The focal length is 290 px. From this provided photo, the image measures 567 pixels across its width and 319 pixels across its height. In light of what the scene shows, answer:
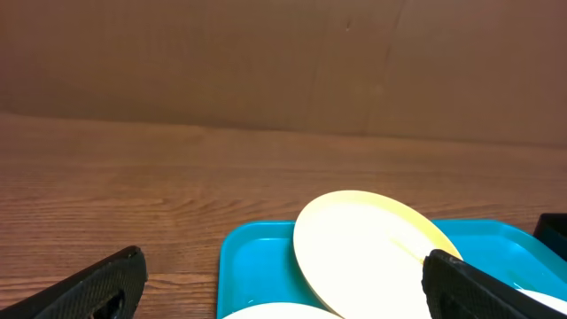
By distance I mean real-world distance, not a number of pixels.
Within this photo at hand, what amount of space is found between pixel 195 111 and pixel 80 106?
0.715 feet

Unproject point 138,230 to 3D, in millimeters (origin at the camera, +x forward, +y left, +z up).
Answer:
(325, 166, -80)

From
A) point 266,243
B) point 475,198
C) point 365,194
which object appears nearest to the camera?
point 266,243

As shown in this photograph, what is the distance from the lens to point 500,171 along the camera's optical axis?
0.58 m

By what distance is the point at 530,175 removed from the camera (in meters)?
0.58

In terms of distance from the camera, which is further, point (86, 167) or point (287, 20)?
point (287, 20)

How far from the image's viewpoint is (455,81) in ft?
2.12

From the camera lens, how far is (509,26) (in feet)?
1.95

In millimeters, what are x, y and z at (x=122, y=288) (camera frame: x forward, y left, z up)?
(82, 47, -37)

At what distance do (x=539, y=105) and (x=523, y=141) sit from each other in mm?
99

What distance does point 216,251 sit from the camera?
1.036 feet

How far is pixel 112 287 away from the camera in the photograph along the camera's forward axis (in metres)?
0.08

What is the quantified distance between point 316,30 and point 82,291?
0.56 metres

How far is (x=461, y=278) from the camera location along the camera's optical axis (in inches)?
3.00

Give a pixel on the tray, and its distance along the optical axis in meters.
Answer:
[252,258], 0.311 meters

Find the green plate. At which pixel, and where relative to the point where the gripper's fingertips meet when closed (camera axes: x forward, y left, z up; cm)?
(363, 248), offset (24.0, -9.3, -6.9)

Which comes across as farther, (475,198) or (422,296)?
(475,198)

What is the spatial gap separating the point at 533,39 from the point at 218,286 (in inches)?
31.28

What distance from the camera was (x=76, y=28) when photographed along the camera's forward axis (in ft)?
1.61
